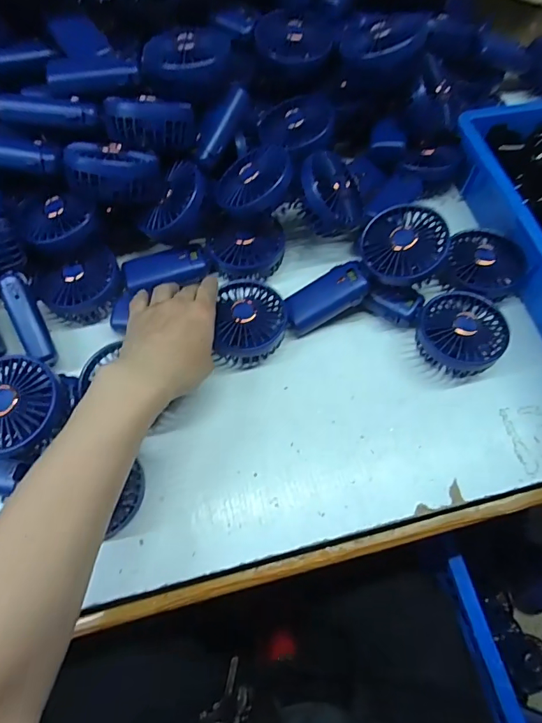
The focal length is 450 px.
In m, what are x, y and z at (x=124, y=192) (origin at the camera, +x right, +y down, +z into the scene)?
(-0.140, -0.160, 0.430)

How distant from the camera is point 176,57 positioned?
450 mm

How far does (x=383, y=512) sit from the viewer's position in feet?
1.376

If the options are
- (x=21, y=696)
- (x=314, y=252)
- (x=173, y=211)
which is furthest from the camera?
(x=314, y=252)

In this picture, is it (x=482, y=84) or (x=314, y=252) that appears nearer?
(x=314, y=252)

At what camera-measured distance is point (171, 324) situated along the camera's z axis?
1.259ft

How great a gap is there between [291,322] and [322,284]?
0.172 feet

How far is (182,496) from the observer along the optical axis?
0.424 m

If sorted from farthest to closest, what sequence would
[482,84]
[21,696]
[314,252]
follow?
[482,84] > [314,252] > [21,696]

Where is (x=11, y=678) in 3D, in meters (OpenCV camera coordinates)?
(-0.141, 0.172, 0.245)

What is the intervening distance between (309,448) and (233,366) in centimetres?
11.8

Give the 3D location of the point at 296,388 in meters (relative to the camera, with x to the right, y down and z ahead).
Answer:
(0.026, 0.028, 0.472)

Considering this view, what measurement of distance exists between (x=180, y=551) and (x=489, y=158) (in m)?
0.531

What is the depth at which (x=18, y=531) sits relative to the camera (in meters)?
0.277

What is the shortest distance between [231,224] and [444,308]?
0.815 feet

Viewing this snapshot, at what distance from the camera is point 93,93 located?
1.518ft

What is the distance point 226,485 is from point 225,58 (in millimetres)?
431

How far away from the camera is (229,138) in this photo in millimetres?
504

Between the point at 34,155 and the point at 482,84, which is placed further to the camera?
the point at 482,84

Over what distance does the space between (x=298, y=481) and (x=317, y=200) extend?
0.923 feet

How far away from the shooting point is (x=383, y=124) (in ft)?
1.806

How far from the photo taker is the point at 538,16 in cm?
68.6

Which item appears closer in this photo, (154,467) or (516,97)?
(154,467)
